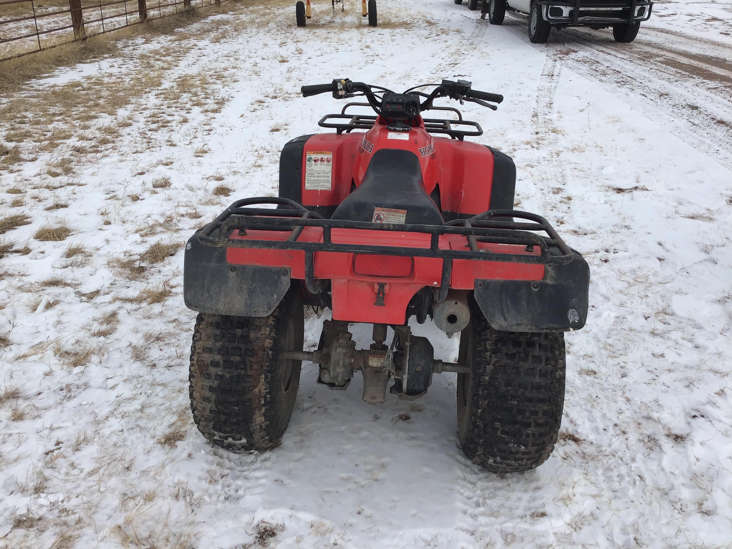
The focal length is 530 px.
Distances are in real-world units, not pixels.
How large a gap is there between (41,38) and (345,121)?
10005 mm

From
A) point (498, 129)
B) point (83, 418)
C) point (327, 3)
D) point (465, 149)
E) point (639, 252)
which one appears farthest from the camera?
point (327, 3)

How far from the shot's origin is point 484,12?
16375 millimetres

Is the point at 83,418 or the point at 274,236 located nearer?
the point at 274,236

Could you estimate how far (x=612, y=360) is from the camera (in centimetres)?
334

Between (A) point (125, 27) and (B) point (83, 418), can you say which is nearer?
(B) point (83, 418)

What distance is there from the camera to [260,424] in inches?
92.5

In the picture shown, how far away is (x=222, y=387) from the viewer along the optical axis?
2.24 meters

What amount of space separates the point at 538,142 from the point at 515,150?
46 centimetres

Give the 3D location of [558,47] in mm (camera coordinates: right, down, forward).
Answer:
(4406, -5192, 12141)

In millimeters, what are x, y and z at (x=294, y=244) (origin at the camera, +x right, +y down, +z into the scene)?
(-257, -110, 1916)

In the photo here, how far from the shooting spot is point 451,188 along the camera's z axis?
3438 mm

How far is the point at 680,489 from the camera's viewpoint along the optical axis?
2.44 metres

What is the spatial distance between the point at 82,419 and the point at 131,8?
2027cm

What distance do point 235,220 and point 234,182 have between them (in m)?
4.15

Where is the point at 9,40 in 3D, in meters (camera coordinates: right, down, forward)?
(-6.96, -4.58, 10.37)

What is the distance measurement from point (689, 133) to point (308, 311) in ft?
19.9

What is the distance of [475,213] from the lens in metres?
3.42

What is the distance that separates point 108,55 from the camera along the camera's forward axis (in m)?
11.7

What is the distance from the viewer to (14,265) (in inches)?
166

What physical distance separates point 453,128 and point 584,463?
6245 mm

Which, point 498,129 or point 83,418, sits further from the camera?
point 498,129

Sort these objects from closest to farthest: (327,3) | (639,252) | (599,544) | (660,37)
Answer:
(599,544), (639,252), (660,37), (327,3)
